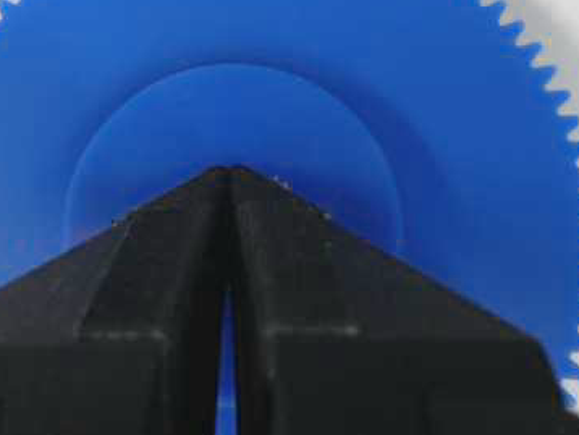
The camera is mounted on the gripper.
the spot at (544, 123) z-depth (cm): 17.4
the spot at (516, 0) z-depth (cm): 18.2
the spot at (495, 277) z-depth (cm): 17.2
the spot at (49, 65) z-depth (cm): 17.0
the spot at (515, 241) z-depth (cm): 17.3
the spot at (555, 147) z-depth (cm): 17.4
